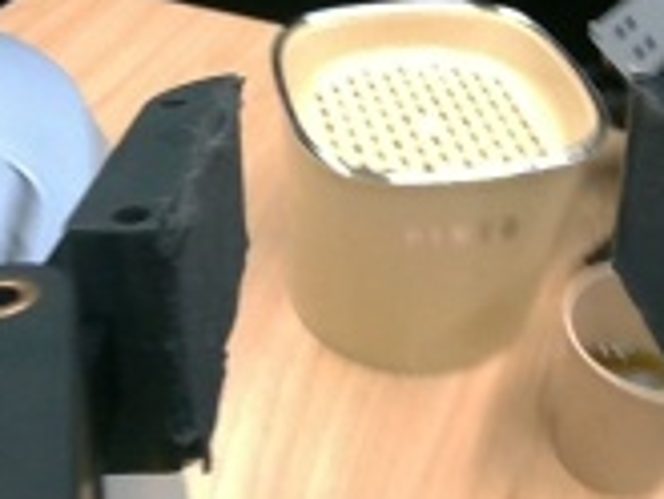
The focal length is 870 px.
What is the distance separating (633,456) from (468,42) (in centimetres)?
21.5

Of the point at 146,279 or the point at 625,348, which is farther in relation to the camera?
the point at 625,348

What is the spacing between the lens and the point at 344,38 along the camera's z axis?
435mm

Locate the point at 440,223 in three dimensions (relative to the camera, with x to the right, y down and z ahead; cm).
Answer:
(4.5, -1.1, 35.6)

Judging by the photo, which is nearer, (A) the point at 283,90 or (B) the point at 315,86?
(A) the point at 283,90

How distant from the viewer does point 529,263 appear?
1.301 feet

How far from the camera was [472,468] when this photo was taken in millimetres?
395

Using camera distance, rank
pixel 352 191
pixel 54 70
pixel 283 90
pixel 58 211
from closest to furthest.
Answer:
pixel 58 211
pixel 54 70
pixel 352 191
pixel 283 90

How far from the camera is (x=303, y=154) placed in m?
0.359

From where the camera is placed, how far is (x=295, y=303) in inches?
18.05

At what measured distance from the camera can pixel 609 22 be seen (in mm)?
446

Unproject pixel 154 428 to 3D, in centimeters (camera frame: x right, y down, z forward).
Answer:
(-1.7, 1.7, 8.7)

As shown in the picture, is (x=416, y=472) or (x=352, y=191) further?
(x=416, y=472)

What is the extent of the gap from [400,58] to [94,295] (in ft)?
1.259

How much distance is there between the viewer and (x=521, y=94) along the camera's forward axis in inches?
16.73

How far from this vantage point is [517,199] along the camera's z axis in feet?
1.165

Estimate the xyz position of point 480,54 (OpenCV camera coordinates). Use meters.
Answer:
(0.078, -0.101, 0.442)

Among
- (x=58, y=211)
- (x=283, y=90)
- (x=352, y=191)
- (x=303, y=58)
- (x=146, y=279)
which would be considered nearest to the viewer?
(x=146, y=279)

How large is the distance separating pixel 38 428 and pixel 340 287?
343 mm

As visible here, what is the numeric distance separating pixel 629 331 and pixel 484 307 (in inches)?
2.61

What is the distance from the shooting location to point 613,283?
1.228 feet

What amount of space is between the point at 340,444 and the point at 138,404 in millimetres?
327

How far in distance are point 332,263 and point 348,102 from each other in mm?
80
